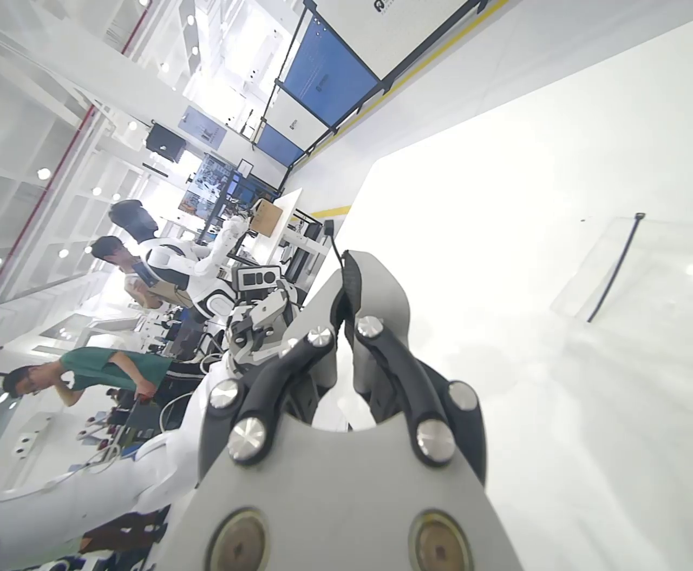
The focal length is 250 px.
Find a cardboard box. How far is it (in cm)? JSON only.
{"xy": [268, 214], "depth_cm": 170.3}
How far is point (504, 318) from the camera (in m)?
0.272
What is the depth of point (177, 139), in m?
4.601
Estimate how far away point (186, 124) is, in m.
4.496
